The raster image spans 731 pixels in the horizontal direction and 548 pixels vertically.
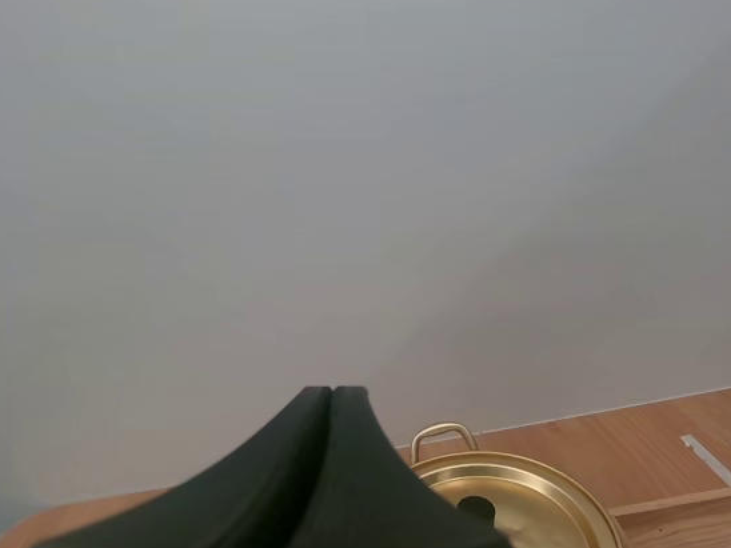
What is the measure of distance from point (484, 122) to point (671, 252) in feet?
0.740

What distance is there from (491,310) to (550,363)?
0.092 meters

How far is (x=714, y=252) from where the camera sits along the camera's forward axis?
1.571 ft

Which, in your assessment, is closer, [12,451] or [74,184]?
[74,184]

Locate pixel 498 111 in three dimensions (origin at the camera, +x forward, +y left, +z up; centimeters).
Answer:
(41.9, -10.9, 13.3)

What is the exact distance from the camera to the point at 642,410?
20.87 inches

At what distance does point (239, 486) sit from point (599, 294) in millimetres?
483

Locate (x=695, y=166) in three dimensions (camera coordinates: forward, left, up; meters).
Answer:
(0.445, -0.293, 0.096)

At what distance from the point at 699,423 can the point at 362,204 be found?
0.397 metres

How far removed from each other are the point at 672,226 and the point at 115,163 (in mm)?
486

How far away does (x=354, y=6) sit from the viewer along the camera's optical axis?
0.383m

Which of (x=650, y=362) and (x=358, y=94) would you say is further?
(x=650, y=362)

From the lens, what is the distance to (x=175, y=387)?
0.498 meters

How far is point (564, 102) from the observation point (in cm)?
41.8

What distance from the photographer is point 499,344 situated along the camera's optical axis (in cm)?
50.4

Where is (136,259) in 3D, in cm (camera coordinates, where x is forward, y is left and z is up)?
(44.8, 19.3, 1.2)

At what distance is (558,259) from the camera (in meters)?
0.473

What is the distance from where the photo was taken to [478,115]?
0.419m

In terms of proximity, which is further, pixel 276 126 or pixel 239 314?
pixel 239 314

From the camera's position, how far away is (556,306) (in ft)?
1.611

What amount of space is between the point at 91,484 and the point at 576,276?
52.5 cm
